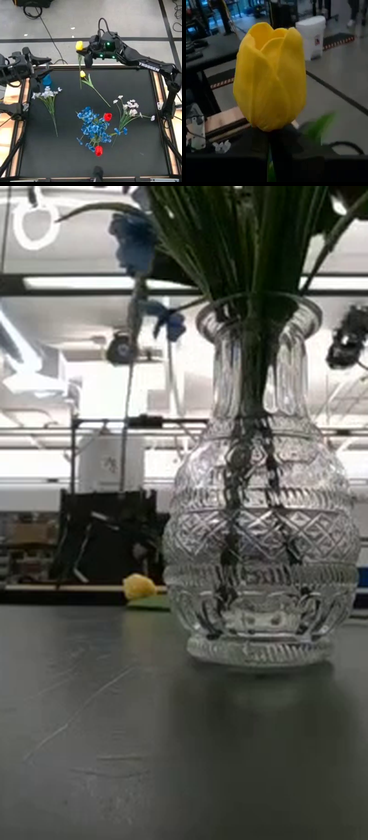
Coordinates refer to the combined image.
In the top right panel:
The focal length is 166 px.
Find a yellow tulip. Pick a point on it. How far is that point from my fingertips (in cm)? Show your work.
Where the fingertips would meet: at (269, 119), depth ≈ 10.9 cm
Yellow tulip: at (270, 76), depth ≈ 7.6 cm
Forward = object depth − fingertip depth = 7.6 − 10.9 = -3.3 cm
Right of the fingertips ≈ -0.3 cm
Down from the fingertips ≈ -2.6 cm
Straight-line distance = √(forward² + right² + down²) = √((-3.3)² + (-0.3)² + (-2.6)²) = 4.2 cm
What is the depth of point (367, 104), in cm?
169.1
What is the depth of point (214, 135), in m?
0.598
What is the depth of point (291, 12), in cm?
437.7
